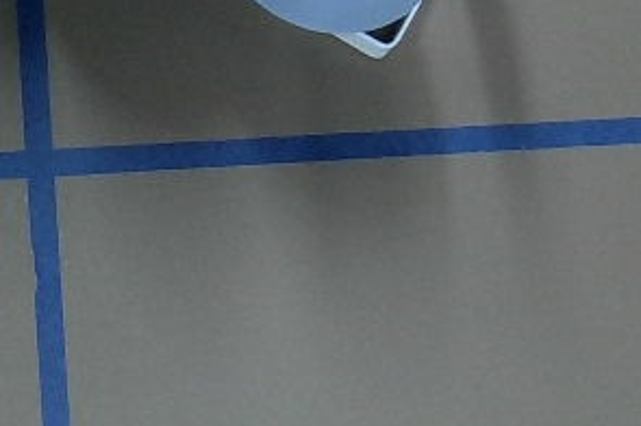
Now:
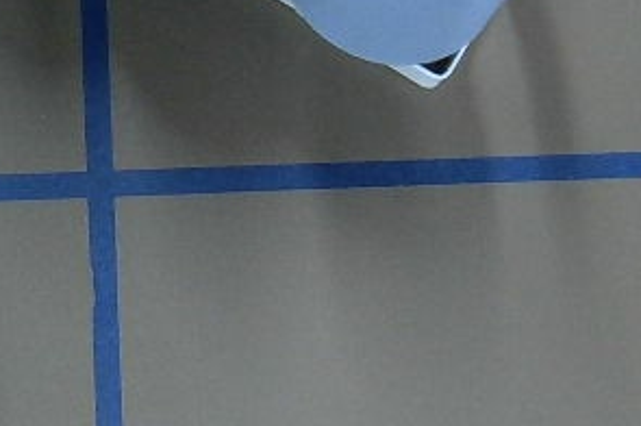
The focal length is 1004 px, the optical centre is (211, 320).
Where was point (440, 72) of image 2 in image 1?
[386, 40]
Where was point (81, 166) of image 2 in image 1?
[19, 145]
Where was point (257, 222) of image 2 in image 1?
[203, 200]
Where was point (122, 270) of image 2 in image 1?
[65, 252]
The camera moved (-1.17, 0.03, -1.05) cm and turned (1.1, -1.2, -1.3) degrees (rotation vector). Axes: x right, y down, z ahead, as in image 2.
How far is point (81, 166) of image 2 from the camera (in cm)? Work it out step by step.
In image 1: (19, 145)
Lens distortion: small
Without the rotation = (19, 145) rotated by (-1.1, 1.2, 1.3) degrees = (45, 161)
Shift in x = 45 − 81 = -36 px
Pixels from centre = 45 − 211 = -166 px
Depth = (focal length × move right − pixels from centre × move ahead) ÷ shift = (1004 × (-1.17) − (-166) × (-1.05)) ÷ (-36) = (-1174.68 − 174.3) ÷ (-36) = -1348.98 ÷ (-36) = 37.5 cm
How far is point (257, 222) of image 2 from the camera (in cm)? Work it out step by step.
In image 1: (203, 200)
Lens distortion: small
Without the rotation = (203, 200) rotated by (-1.1, 1.2, 1.3) degrees = (227, 220)
Shift in x = 227 − 257 = -30 px
Pixels from centre = 227 − 211 = 16 px
Depth = (focal length × move right − pixels from centre × move ahead) ÷ shift = (1004 × (-1.17) − 16 × (-1.05)) ÷ (-30) = (-1174.68 − (-16.8)) ÷ (-30) = -1157.88 ÷ (-30) = 38.6 cm
